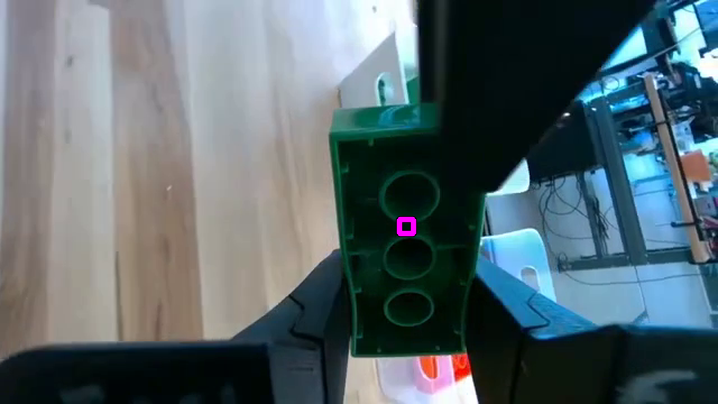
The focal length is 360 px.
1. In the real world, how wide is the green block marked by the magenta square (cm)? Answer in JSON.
{"value_cm": 3.0}
